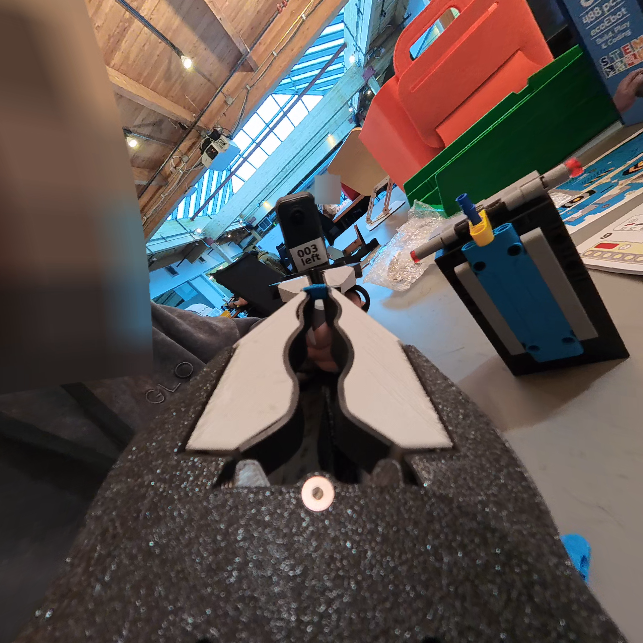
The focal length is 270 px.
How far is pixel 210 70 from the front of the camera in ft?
12.705

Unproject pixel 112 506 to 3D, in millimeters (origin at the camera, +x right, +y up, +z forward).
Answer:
(-41, -37, 53)

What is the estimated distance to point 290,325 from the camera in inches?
4.14

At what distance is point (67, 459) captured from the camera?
0.717 ft

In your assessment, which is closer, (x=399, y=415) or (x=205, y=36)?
(x=399, y=415)

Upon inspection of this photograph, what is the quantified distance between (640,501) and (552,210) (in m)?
0.126

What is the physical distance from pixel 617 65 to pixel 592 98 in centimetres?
6.3

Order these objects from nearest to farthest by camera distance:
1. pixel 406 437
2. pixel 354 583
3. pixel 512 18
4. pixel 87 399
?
pixel 354 583 → pixel 406 437 → pixel 87 399 → pixel 512 18

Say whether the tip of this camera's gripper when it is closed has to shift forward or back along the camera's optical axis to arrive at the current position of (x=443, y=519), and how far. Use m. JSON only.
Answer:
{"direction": "back", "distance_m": 0.104}

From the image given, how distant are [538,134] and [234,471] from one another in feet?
1.744

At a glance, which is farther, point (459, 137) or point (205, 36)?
point (205, 36)

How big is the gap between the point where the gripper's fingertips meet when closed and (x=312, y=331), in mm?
115

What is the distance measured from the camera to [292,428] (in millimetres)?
71

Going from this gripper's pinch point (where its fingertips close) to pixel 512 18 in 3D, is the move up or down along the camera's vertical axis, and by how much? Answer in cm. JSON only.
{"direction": "up", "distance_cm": 53.3}

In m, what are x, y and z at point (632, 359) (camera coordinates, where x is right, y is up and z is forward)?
(0.170, -0.021, 0.147)

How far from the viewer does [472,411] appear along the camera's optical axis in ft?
0.236

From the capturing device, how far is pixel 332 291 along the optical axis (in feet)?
0.419

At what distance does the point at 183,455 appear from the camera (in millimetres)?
62

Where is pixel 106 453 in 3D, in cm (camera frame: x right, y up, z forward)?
(-18.8, -11.6, 23.6)

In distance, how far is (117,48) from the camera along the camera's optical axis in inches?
109.67

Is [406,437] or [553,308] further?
[553,308]

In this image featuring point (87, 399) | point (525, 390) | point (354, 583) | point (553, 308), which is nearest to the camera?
point (354, 583)

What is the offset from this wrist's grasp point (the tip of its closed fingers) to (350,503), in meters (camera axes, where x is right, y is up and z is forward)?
(0.006, -0.049, -0.102)

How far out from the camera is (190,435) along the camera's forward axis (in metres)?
0.066

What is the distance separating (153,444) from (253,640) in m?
0.044

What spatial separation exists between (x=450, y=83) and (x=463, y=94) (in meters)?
0.035

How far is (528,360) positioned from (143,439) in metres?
0.207
